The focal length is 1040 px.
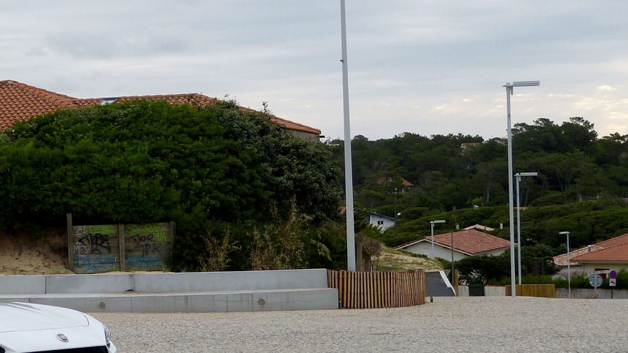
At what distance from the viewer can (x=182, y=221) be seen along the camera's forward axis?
24.6 m

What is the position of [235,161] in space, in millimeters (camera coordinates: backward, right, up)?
(-28296, -2145, 405)

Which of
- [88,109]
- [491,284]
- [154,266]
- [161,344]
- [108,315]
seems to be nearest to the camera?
[161,344]

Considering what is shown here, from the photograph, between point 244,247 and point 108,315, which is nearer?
point 108,315

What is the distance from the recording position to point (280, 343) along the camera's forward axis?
14642mm

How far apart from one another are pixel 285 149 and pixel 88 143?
6.18 m

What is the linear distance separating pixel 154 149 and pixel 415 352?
51.0 feet

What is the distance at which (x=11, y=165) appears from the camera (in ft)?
81.6

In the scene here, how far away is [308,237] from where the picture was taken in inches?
1057

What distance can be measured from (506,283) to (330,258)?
50.9m

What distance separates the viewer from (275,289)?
72.9 ft

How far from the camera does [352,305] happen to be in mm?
22385

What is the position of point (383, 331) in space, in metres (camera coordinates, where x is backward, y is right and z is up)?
(-16.49, 1.07, -2.43)

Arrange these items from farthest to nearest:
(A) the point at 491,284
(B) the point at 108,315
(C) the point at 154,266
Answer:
(A) the point at 491,284 > (C) the point at 154,266 > (B) the point at 108,315

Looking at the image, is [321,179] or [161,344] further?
[321,179]

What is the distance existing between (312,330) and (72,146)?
39.3ft

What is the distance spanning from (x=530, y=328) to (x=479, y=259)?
203 feet

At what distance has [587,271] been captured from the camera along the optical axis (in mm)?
81508

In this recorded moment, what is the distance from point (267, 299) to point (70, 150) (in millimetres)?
7618

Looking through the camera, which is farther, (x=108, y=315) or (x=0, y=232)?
(x=0, y=232)

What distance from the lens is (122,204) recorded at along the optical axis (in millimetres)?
24892

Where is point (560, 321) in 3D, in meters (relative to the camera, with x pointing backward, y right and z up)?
(-19.81, 4.52, -2.68)

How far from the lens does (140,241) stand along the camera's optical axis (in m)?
24.1
